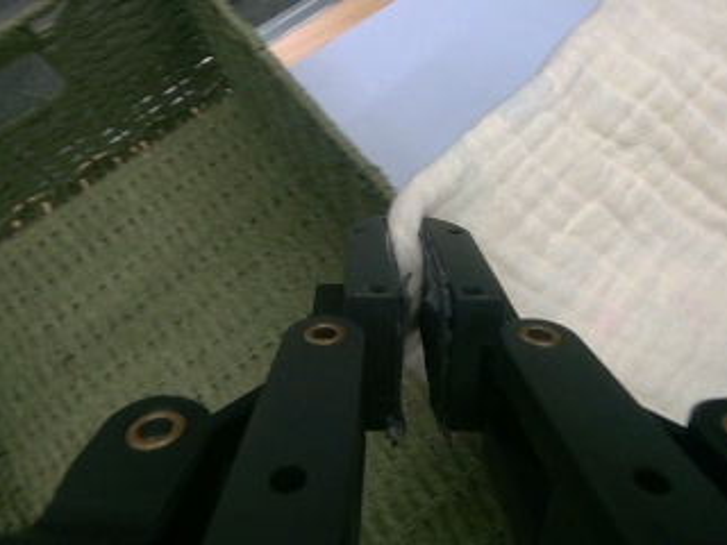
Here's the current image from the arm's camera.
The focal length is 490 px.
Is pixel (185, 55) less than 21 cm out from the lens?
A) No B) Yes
A)
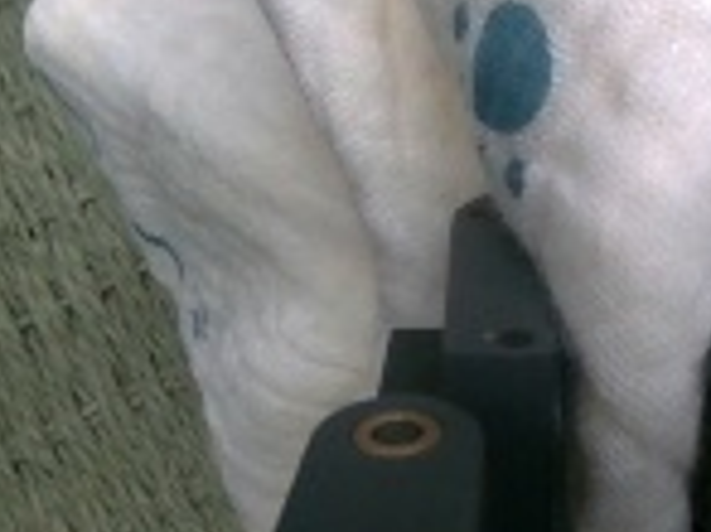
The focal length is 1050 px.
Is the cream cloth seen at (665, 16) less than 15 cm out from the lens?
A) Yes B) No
A)
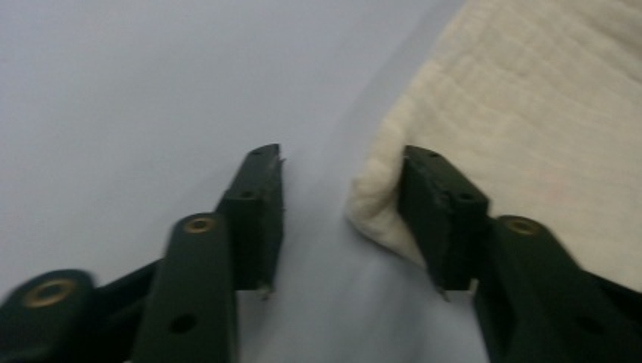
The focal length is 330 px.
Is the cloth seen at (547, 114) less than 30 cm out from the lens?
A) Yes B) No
A)
